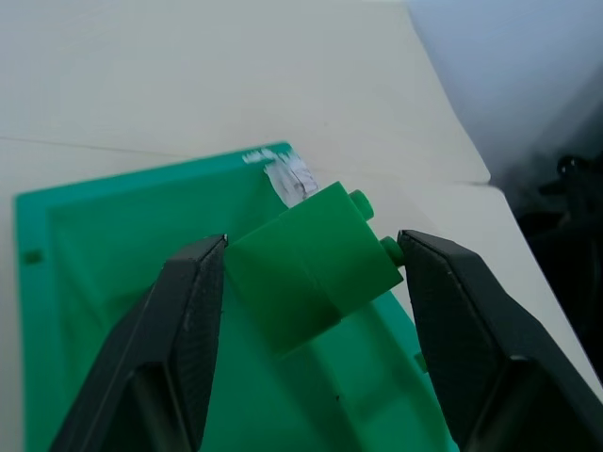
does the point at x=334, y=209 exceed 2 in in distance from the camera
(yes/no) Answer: yes
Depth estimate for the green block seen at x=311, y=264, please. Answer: 3.9 in
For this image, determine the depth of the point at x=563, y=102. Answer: 31.5 in
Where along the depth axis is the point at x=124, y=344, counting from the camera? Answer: 2.4 in
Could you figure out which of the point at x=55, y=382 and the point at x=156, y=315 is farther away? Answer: the point at x=55, y=382
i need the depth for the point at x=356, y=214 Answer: 3.9 in
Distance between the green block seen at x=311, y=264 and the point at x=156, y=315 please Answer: 1.8 in
